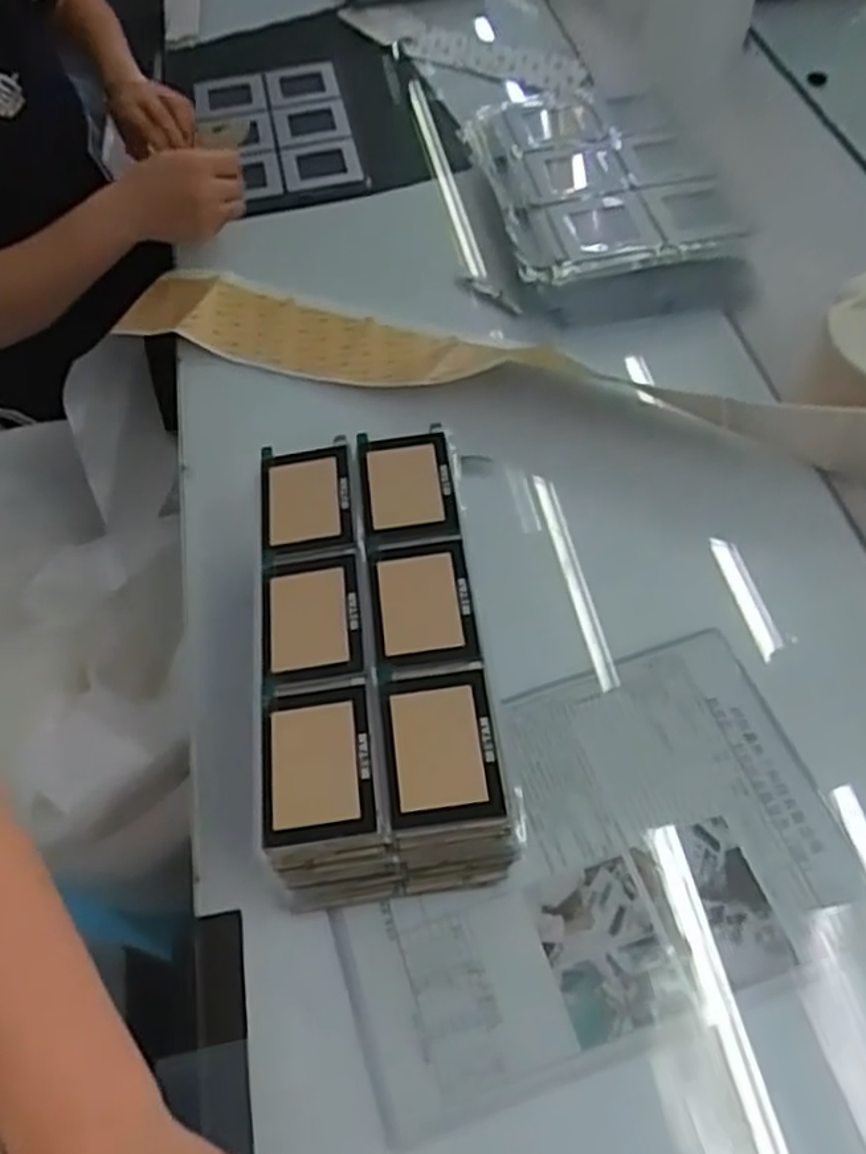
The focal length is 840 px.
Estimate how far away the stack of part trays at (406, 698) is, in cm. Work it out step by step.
Edges: (335, 442), (403, 895)
Actual span ≈ 29.2 cm
Apparent span = √((403 - 335)² + (895 - 442)²) = 458 px
Depth = focal length × actual span / apparent span = 840 × 29.2 / 458 = 53.6 cm
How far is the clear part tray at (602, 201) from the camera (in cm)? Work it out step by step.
Edges: (462, 129), (739, 250)
Actual span ≈ 27.6 cm
Apparent span = √((739 - 462)² + (250 - 129)²) = 302 px
Depth = focal length × actual span / apparent span = 840 × 27.6 / 302 = 76.8 cm
